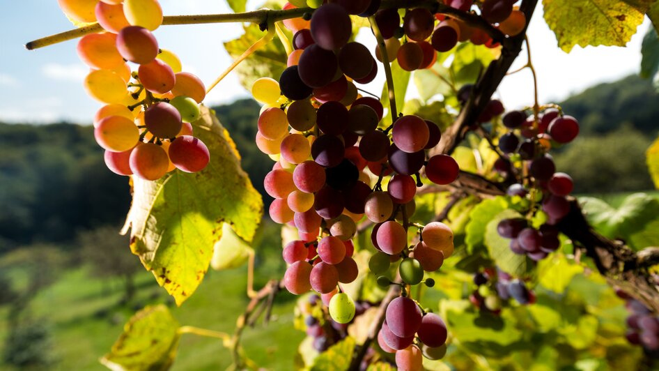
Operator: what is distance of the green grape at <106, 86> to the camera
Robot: 16.2 cm
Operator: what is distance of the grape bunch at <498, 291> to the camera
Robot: 41.0 cm
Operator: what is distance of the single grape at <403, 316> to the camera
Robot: 16.9 cm
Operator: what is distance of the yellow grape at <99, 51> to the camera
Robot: 16.0 cm
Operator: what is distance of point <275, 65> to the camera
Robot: 28.4 cm
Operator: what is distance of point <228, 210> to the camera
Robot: 26.1 cm
